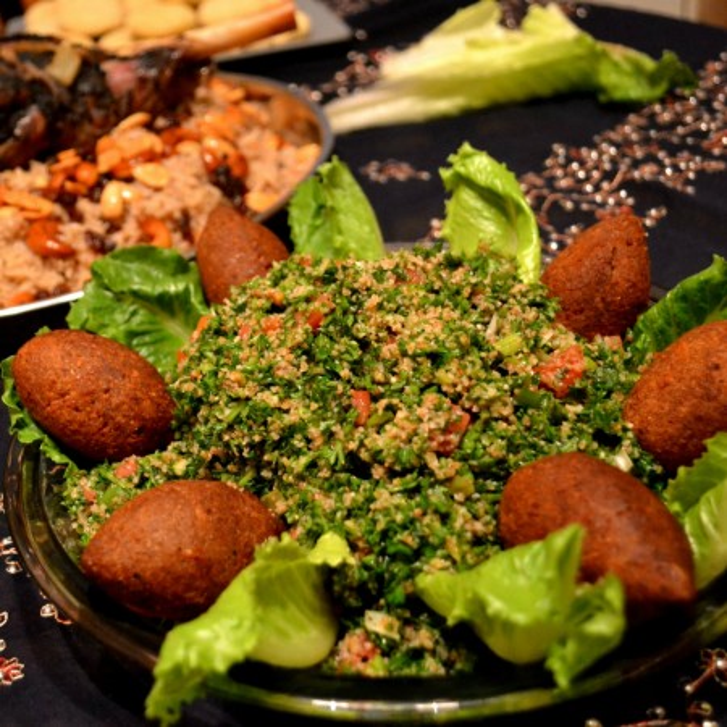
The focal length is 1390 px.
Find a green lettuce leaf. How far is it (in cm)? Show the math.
Location: (533, 605)
Opposite edges: (416, 580), (624, 624)
Apparent size = √((624 - 416)² + (624 - 580)²) = 213 px
Physical size ≈ 7.1 cm
Depth = focal length × physical size / apparent size = 1390 × 7.1 / 213 = 46.3 cm
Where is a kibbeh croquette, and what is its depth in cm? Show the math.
Location: (176, 546)
Opposite edges: (89, 579), (268, 511)
Apparent size = √((268 - 89)² + (579 - 511)²) = 191 px
Physical size ≈ 6.9 cm
Depth = focal length × physical size / apparent size = 1390 × 6.9 / 191 = 50.2 cm
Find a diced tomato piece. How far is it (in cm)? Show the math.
Location: (563, 370)
Opposite edges: (545, 388), (582, 349)
Apparent size = √((582 - 545)² + (388 - 349)²) = 54 px
Physical size ≈ 2.2 cm
Depth = focal length × physical size / apparent size = 1390 × 2.2 / 54 = 56.6 cm
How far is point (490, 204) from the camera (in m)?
0.688
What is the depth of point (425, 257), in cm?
62.5
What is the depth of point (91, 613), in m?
0.512
